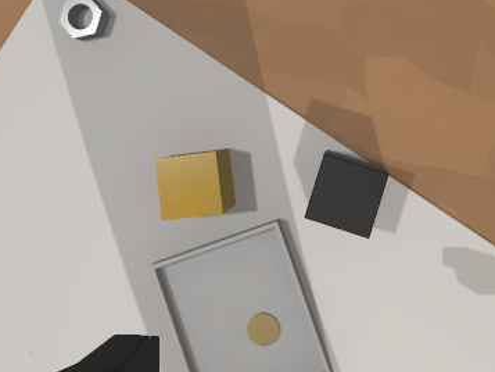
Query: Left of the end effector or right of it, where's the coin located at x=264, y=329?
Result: left
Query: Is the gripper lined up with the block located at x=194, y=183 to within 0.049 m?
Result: no
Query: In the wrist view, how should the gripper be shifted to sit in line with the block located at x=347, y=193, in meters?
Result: left by 0.003 m; up by 0.010 m
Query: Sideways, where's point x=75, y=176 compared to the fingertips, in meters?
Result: left by 0.185 m
